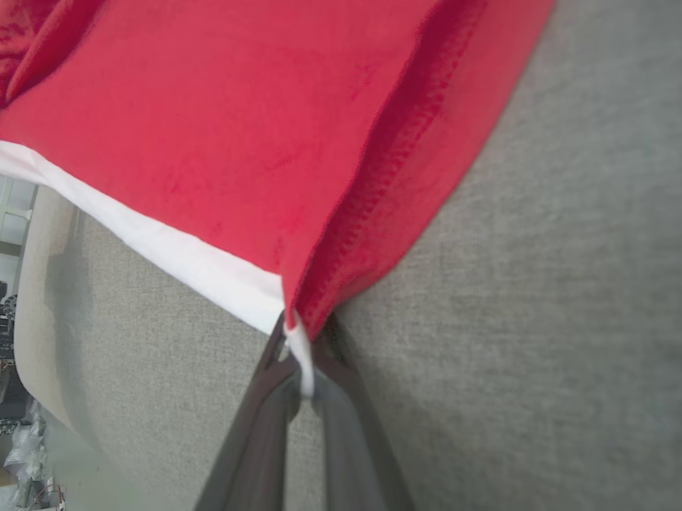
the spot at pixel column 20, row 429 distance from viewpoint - 114.8 cm
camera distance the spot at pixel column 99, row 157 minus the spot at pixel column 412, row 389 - 5.3 cm
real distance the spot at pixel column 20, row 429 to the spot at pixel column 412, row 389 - 173.2 cm
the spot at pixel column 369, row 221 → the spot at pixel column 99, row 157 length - 12.1 cm
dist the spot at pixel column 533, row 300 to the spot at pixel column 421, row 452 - 3.9 cm
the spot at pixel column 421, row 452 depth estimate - 7.6 cm
